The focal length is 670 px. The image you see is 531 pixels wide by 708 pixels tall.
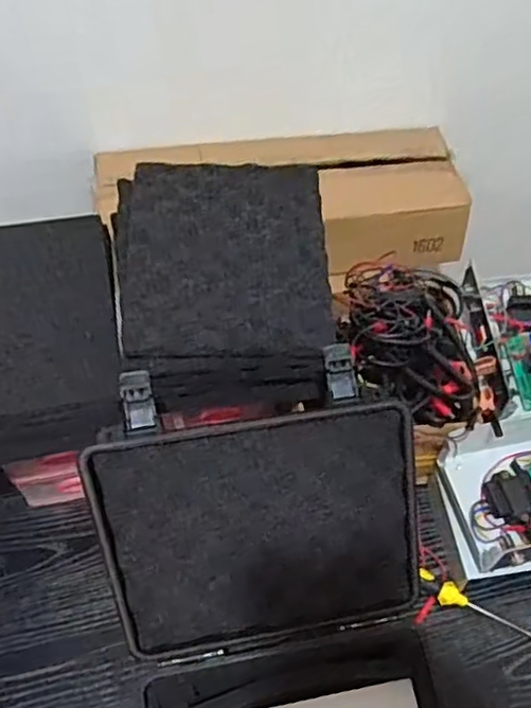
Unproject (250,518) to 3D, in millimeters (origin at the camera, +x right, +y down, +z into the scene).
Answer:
(-13, 144, 576)

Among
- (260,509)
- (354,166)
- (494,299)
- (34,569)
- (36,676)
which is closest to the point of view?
(260,509)

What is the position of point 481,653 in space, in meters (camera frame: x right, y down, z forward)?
(0.233, 0.321, 0.661)

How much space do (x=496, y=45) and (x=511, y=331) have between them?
4.551 feet

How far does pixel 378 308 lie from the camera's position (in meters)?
0.740

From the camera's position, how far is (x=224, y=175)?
798 millimetres

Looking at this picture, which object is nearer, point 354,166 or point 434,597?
point 434,597

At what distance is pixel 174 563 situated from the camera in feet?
1.918

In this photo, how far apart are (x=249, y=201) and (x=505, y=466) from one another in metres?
0.402

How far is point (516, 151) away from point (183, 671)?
1875mm

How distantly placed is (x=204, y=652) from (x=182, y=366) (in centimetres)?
27.2

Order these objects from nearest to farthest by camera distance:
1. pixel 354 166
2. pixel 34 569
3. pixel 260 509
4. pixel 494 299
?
pixel 260 509, pixel 34 569, pixel 494 299, pixel 354 166

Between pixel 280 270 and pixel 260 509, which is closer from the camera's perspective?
pixel 260 509

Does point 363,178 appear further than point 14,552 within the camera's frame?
Yes

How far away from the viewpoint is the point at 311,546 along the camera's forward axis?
582 mm

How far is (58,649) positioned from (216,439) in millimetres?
335

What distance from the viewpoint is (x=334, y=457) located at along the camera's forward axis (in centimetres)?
57.2

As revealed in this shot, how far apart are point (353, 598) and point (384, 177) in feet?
2.571

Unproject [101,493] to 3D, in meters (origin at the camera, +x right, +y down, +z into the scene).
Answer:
(-0.136, 0.118, 0.569)

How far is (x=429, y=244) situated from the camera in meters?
1.174

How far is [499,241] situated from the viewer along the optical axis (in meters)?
2.204

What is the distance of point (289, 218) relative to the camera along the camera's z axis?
2.458 ft

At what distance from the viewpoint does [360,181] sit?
3.885 feet
